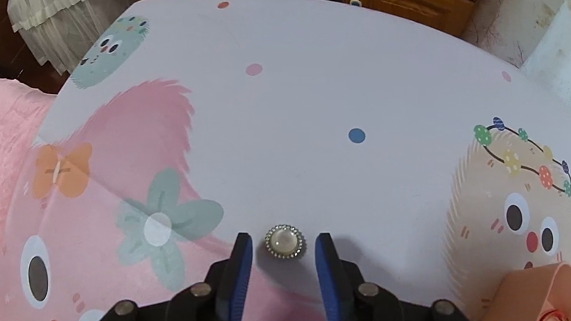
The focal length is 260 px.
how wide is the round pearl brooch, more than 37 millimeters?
no
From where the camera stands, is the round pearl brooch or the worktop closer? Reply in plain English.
Pretty sure it's the round pearl brooch.
